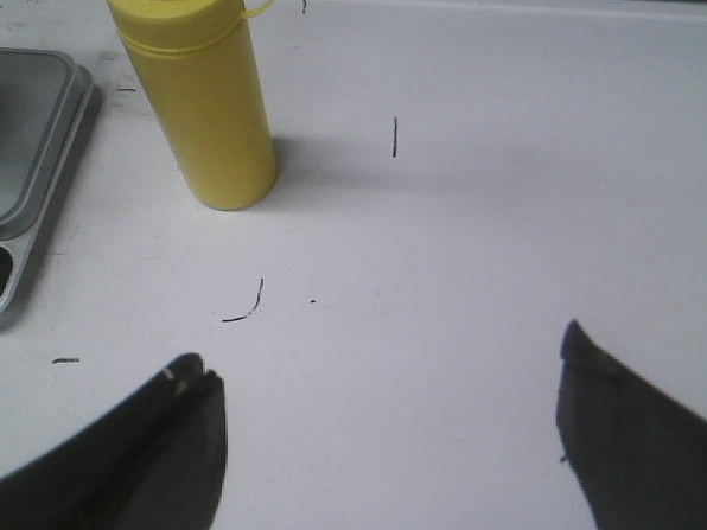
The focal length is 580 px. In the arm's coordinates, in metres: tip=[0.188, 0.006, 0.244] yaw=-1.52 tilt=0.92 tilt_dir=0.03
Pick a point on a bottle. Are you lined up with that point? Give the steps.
Bottle: pixel (178, 11)
Going straight down, the gripper lands at: (386, 521)
Gap right in the picture: about -0.089 m
Gap up in the picture: about 0.190 m
Picture right, in the arm's axes = (cos(yaw), sin(yaw)) = (cos(-1.52), sin(-1.52)) = (0.051, -0.999)
Picture up, in the arm's axes = (-sin(yaw), cos(yaw)) = (0.999, 0.051)
Move = gap right * picture right + gap up * picture up = -0.089 * (0.051, -0.999) + 0.190 * (0.999, 0.051) = (0.185, 0.099) m
Goal = tip + move = (0.188, 0.006) + (0.185, 0.099) = (0.373, 0.105) m
Length of the move = sqrt(0.185^2 + 0.099^2) = 0.210 m
Lined up (within 0.02 m)? 0.210 >= 0.02, so no
